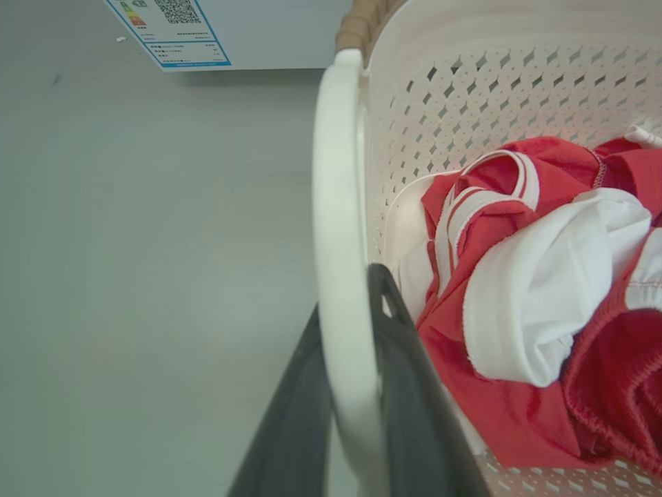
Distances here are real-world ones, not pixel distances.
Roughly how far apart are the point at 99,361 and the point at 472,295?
345mm

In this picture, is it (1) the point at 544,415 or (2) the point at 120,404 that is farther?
(2) the point at 120,404

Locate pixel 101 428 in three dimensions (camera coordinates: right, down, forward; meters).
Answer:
(-0.215, 0.168, 0.311)

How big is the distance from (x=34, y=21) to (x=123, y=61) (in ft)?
0.368

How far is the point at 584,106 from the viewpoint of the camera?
196 mm

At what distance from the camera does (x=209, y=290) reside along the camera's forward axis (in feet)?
1.094

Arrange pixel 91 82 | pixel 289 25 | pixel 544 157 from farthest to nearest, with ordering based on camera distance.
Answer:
1. pixel 91 82
2. pixel 289 25
3. pixel 544 157

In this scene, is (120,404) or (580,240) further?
(120,404)

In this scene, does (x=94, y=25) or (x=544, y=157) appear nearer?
(x=544, y=157)

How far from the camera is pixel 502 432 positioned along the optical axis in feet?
0.477

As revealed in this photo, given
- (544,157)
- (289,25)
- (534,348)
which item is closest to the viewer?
(534,348)

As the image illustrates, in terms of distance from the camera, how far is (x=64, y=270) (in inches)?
13.09

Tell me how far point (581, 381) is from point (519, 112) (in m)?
0.155

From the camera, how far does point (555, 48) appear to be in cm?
16.9

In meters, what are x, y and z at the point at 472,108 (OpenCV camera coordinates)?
(0.082, -0.081, 0.190)

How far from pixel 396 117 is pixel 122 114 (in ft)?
1.023

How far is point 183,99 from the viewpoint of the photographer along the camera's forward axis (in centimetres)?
35.8

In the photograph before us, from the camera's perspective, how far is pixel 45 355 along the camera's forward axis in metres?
0.321

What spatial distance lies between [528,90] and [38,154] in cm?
43.6

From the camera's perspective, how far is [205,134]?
35.3 centimetres

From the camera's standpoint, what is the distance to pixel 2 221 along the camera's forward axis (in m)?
0.337

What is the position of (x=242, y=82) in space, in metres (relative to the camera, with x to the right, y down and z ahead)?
(-0.092, -0.173, 0.362)

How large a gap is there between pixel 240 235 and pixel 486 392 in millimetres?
265
